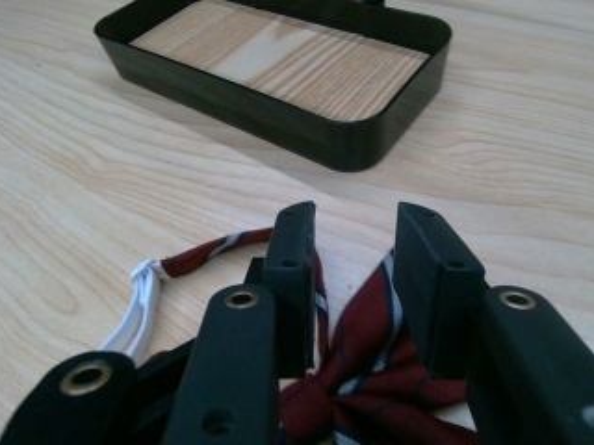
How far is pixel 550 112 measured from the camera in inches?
7.73

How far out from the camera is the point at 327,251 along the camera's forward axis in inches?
6.56

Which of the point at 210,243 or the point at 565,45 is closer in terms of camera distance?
the point at 210,243

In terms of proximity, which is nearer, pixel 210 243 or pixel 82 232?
pixel 210 243

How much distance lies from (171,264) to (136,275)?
0.01 metres

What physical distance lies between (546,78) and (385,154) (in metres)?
0.11

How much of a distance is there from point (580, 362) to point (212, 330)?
5.3 cm

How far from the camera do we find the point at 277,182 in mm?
193

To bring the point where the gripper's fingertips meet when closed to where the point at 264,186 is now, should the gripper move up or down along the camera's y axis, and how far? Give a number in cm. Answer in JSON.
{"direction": "up", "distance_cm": 2.4}

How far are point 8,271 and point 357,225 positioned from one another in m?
0.15

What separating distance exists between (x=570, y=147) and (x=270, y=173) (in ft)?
0.47

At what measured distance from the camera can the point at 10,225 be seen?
201 millimetres

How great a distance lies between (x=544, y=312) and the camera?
0.06 m

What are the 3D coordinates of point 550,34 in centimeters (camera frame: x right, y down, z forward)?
(15.6, -11.6, 23.7)

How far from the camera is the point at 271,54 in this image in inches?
9.71

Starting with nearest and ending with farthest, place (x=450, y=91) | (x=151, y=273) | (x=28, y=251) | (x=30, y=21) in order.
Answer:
1. (x=151, y=273)
2. (x=28, y=251)
3. (x=450, y=91)
4. (x=30, y=21)

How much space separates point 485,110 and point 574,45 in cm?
8.4

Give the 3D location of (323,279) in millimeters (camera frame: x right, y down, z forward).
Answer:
(11, 22, 159)

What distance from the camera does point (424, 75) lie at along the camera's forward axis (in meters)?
0.19

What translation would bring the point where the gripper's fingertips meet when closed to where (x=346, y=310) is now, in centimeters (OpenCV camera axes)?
(-0.1, 2.1, 1.2)

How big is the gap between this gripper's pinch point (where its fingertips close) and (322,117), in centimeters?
7.7

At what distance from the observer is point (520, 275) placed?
0.484 ft

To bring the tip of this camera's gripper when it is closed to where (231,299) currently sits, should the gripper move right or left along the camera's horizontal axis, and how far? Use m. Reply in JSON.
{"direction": "left", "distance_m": 0.027}

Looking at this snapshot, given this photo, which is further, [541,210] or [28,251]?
[28,251]

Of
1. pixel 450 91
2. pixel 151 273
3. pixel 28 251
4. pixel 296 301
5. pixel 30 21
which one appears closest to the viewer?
pixel 296 301

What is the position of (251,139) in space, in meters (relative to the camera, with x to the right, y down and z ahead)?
(-0.024, -0.044, 0.215)

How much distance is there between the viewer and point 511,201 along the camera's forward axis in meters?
0.17
